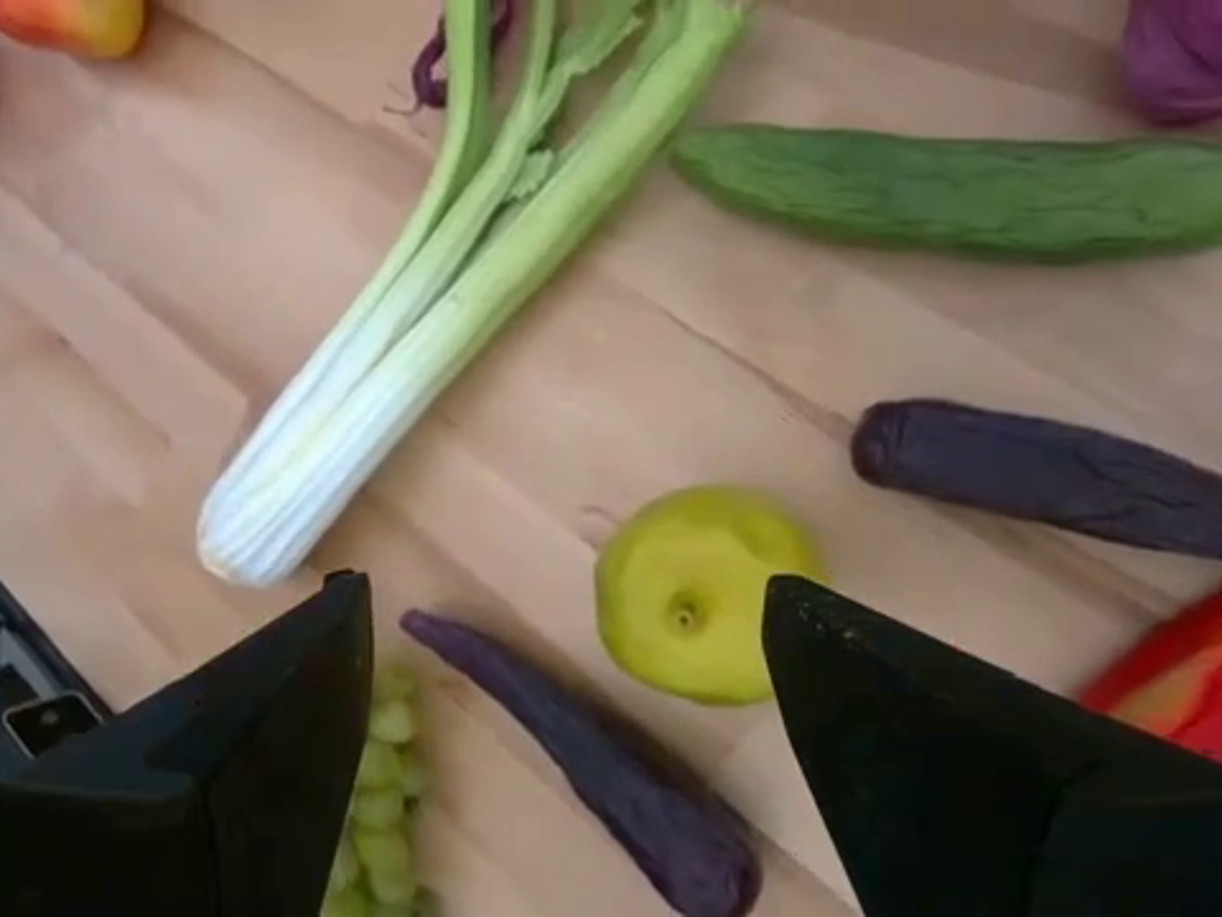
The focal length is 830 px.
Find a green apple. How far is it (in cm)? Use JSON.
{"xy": [701, 592], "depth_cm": 25.2}
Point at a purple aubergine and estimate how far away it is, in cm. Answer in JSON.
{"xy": [586, 750], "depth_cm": 30.2}
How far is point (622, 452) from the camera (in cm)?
32.5
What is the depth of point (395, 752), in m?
0.339
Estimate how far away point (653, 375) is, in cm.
31.9
